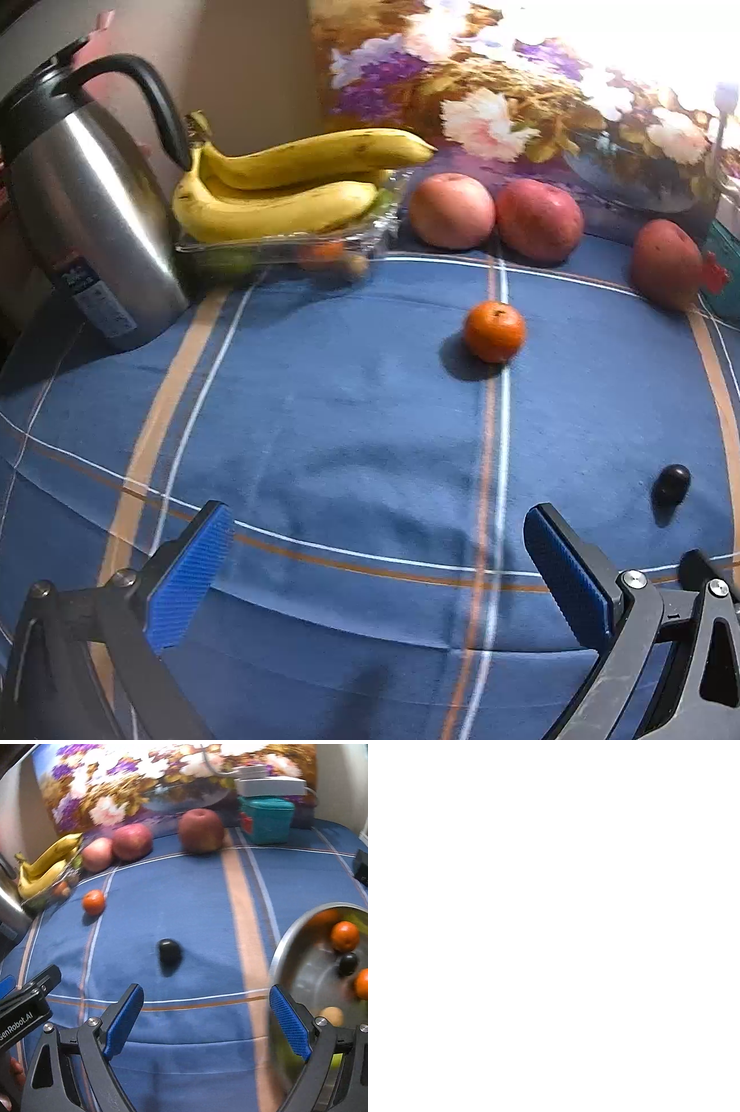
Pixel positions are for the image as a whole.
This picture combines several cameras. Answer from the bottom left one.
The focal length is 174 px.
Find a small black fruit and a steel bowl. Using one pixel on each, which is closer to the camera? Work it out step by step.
Small black fruit: pixel (169, 950), depth ≈ 17.0 cm
Steel bowl: pixel (279, 954), depth ≈ 14.2 cm
Depths: 14.2 < 17.0
Answer: steel bowl
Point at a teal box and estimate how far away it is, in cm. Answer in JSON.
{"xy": [266, 819], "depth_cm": 21.6}
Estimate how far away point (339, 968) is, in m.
0.15
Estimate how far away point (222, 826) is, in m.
0.23
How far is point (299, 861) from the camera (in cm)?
23.6
